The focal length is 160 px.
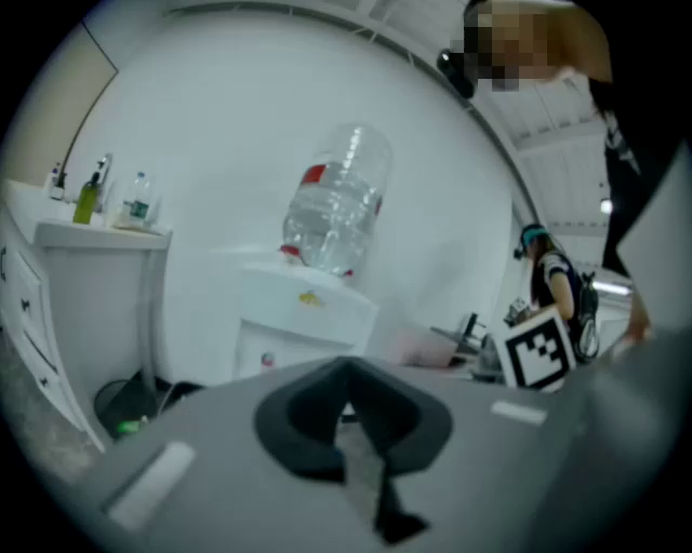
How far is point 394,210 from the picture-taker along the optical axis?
0.71 meters

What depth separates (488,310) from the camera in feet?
3.83

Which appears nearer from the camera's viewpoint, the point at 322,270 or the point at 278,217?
the point at 322,270

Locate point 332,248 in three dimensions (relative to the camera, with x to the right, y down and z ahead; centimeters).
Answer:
(-3.4, -6.1, 36.7)

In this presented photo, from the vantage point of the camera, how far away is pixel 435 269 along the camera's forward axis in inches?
33.04

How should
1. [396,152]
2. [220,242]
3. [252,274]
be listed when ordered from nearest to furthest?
[252,274]
[220,242]
[396,152]

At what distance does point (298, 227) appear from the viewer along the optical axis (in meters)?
0.34

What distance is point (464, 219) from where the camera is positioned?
901 mm

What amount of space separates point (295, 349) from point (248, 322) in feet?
0.39

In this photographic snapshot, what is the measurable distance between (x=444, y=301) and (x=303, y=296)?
920 mm

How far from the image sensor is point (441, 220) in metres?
0.82

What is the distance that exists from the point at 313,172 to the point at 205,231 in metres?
0.41

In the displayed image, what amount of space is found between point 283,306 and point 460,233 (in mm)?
1074

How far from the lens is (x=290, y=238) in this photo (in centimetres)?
35.1

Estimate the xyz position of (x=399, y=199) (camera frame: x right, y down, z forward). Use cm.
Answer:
(24.6, -36.3, 71.4)

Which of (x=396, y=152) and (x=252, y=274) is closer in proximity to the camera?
(x=252, y=274)

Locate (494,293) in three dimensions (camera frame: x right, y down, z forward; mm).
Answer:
(1342, 162, 1190)

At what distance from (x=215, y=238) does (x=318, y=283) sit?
0.44m

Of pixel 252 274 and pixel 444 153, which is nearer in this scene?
pixel 252 274

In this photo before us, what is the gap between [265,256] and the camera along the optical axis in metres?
0.52

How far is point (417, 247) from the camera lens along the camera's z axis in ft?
2.56

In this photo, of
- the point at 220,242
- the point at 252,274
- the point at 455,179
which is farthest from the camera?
the point at 455,179

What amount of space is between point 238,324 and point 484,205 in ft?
5.24
